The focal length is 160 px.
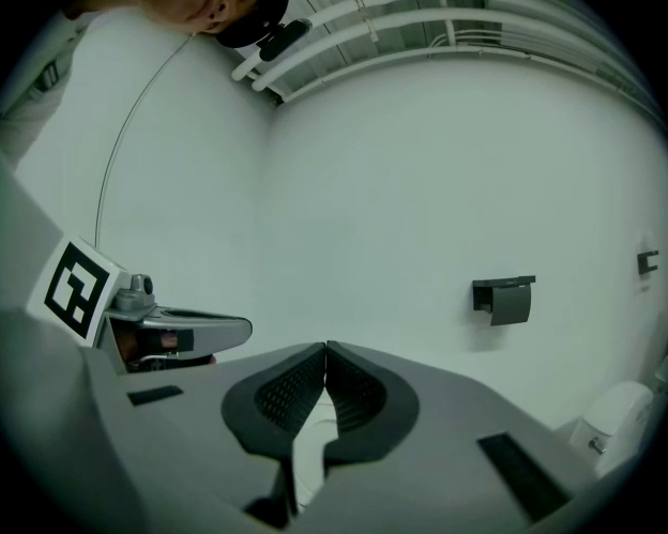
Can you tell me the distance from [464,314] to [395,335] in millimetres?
246

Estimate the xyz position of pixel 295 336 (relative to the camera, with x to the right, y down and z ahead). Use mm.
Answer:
(-180, 333, 723)

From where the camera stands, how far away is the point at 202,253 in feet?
2.065

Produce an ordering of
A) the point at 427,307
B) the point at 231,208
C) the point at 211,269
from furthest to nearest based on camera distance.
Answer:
1. the point at 231,208
2. the point at 211,269
3. the point at 427,307

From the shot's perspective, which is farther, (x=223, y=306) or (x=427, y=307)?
(x=223, y=306)

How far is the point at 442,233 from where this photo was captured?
0.493 m

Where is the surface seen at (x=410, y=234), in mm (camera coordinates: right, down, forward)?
(275, -115, 543)

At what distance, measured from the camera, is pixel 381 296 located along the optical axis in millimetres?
572

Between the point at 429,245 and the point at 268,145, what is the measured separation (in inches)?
50.58

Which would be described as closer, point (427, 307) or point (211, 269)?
point (427, 307)

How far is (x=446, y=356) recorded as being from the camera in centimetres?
44.8

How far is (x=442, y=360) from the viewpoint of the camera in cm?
45.3

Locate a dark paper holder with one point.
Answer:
[504,298]

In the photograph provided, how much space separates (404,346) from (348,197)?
0.630m

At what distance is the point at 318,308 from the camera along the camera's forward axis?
2.242 feet

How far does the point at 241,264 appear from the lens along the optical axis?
828 millimetres

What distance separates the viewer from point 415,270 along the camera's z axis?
20.73 inches

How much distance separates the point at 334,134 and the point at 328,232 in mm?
580
